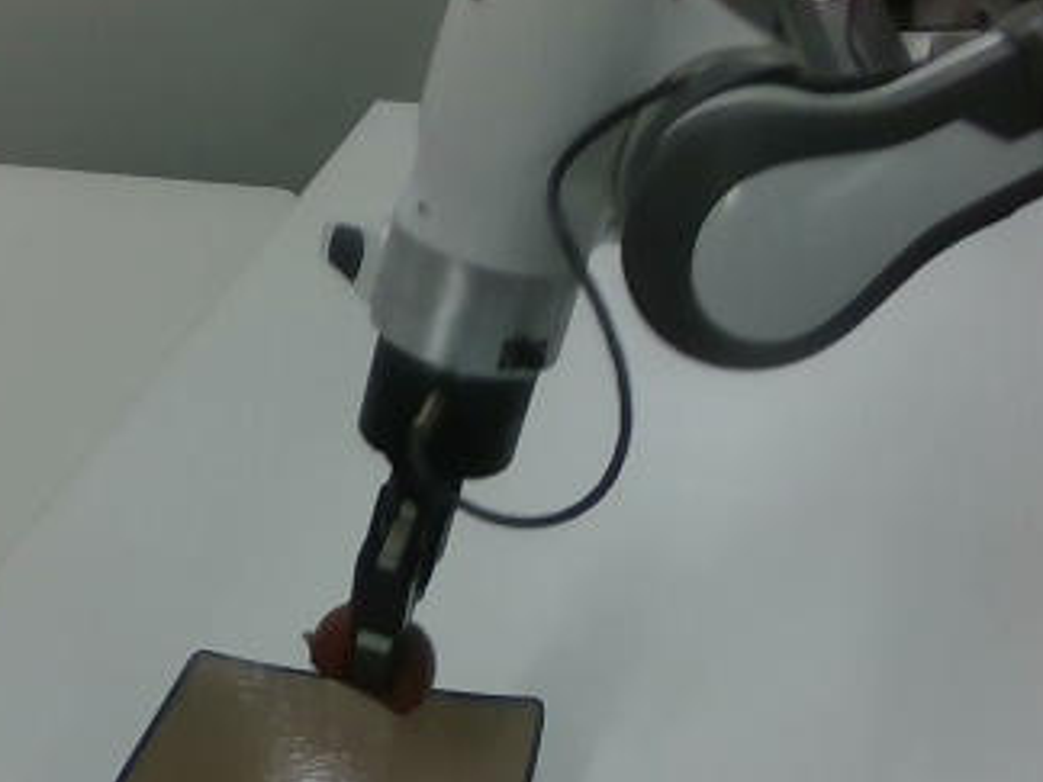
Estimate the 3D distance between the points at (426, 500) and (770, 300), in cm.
20.2
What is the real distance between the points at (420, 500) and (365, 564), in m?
0.039
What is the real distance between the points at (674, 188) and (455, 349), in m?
0.137
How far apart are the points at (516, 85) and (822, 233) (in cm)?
14.1
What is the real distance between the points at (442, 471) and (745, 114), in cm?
21.2
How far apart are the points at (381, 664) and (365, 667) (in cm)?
0.8
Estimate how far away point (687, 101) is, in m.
0.771
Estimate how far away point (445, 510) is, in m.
0.903
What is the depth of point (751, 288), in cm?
72.5
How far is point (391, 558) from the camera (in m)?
0.872
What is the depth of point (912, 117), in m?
0.710
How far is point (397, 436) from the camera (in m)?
0.872
